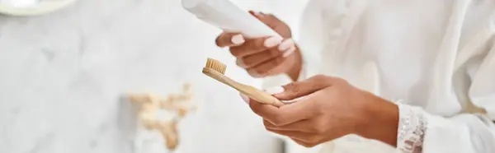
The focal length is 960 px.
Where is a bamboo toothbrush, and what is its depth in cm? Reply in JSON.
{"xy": [244, 89], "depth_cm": 107.3}
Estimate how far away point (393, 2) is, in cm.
135.9
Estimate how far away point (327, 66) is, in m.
1.45
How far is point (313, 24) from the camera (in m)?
1.48
